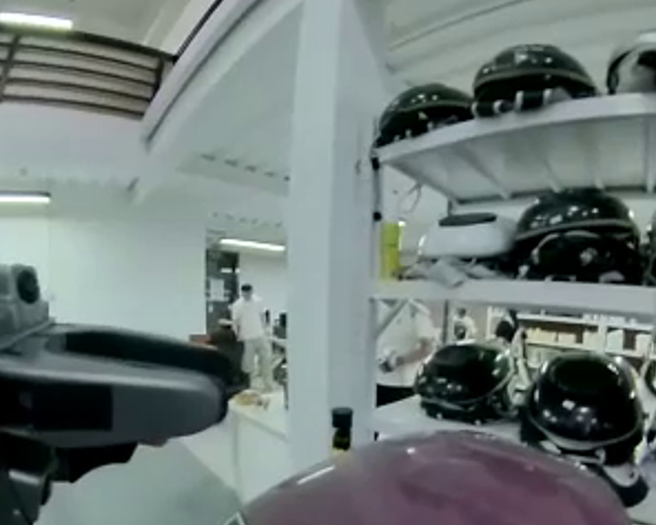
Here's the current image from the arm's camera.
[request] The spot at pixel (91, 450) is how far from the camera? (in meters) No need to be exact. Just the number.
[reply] 0.16
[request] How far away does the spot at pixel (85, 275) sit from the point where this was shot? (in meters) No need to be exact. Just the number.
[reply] 3.65
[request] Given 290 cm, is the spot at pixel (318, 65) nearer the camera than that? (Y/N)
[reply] Y
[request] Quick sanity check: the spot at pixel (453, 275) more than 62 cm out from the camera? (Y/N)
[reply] Y
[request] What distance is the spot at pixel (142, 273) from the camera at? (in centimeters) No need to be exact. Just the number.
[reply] 409
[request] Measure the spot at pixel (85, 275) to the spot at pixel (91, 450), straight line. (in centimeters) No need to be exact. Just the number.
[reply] 443
